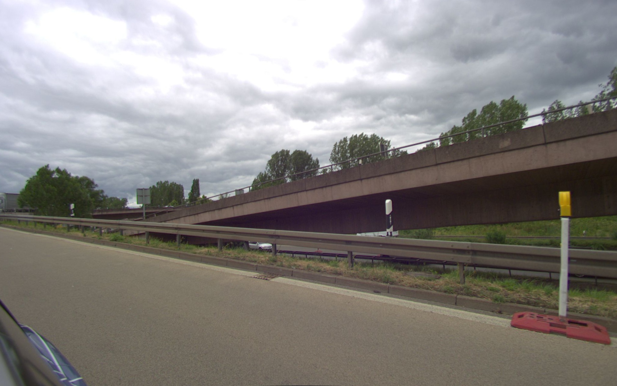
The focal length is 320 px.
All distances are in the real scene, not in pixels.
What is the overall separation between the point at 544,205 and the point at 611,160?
141 inches

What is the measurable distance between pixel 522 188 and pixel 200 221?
60.3ft

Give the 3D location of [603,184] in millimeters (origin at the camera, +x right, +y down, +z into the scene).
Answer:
(10523, -267, 11247)

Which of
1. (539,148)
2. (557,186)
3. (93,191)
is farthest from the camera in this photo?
(93,191)

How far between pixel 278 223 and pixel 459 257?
17.4 metres

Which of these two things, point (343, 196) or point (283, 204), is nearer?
point (343, 196)

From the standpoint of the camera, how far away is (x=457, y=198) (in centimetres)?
1427

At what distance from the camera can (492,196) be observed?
13.4 meters

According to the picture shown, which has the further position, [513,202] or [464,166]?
[513,202]

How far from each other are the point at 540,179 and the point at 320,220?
36.9 feet

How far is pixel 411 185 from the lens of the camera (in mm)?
11498

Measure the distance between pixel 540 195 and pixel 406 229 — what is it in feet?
18.4

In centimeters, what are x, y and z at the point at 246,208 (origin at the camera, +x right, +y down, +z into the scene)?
(-319, 92, 1803)

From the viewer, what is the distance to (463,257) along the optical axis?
28.3 metres

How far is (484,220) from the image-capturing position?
13604 millimetres

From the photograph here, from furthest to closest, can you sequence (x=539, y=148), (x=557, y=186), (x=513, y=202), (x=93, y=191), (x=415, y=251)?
(x=93, y=191) → (x=415, y=251) → (x=513, y=202) → (x=557, y=186) → (x=539, y=148)

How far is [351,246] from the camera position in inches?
1573

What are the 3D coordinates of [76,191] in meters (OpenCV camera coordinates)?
(-25.19, -0.02, 35.54)

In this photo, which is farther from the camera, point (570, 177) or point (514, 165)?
point (570, 177)

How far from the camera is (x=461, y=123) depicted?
2564 inches

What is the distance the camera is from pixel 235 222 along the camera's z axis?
2256 cm

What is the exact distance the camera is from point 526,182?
1164 centimetres

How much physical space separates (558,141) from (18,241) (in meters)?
20.0
